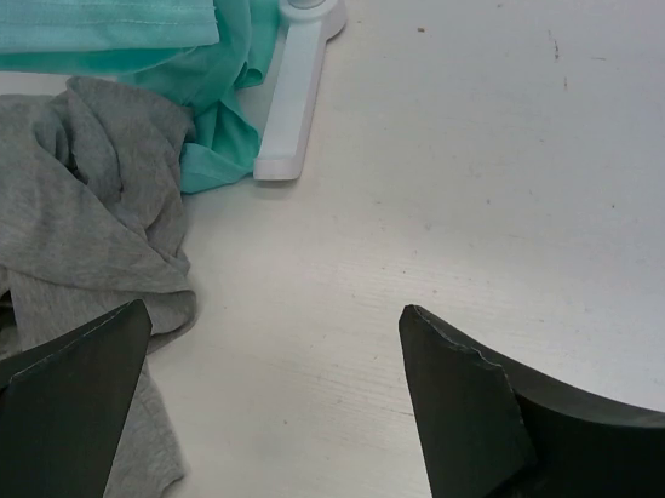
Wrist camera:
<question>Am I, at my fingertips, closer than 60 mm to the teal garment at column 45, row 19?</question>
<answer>No.</answer>
